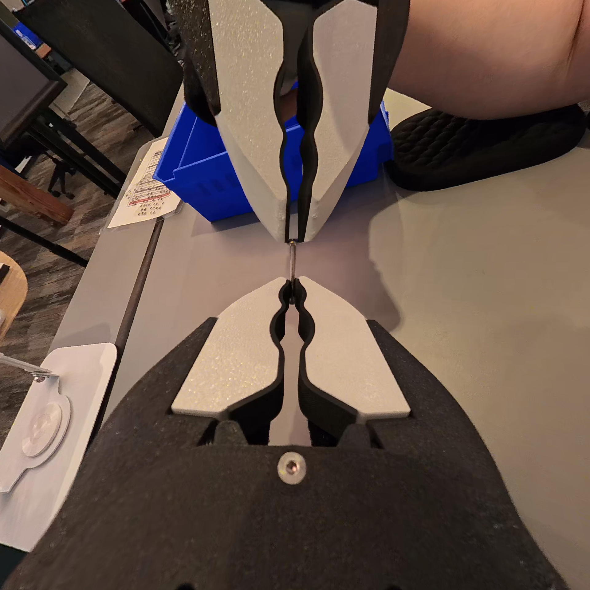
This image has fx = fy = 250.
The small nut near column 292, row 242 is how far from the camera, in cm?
12.1

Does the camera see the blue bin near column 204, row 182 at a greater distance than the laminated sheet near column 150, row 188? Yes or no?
no

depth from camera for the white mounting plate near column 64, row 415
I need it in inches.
12.7

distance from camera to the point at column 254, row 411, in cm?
6.8

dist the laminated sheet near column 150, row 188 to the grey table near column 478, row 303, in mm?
620

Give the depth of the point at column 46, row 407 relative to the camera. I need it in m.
0.336

